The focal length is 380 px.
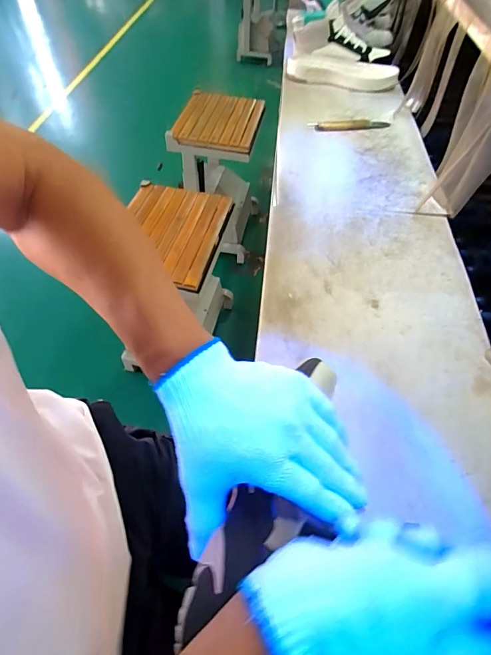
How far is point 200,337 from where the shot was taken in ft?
1.009

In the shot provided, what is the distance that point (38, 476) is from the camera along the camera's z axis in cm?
30.5

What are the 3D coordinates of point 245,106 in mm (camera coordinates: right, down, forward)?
(-1, -844, 1439)

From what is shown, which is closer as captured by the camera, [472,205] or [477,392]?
[477,392]

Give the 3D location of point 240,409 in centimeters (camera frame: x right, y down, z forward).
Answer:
(-0.4, 6.1, 27.9)

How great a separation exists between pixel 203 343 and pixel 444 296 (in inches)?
15.42

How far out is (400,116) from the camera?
2.860 ft

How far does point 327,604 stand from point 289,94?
105.7 cm

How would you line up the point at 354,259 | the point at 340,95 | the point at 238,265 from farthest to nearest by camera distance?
1. the point at 238,265
2. the point at 340,95
3. the point at 354,259

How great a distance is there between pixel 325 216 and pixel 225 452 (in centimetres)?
49.3

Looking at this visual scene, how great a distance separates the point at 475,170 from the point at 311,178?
27.1cm

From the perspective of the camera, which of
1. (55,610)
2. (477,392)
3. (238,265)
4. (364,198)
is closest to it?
(55,610)

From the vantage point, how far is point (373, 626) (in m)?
0.184

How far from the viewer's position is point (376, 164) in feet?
2.448

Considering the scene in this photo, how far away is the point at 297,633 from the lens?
0.189 meters

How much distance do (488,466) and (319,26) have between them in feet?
3.548

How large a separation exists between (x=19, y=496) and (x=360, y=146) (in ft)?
2.725

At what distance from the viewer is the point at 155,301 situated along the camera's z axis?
0.305 metres

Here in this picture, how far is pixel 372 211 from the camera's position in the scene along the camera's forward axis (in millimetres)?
652

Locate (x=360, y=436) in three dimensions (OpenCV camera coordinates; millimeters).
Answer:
(126, 119, 413)

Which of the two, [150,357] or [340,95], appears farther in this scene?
[340,95]

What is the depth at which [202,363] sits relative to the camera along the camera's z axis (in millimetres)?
302
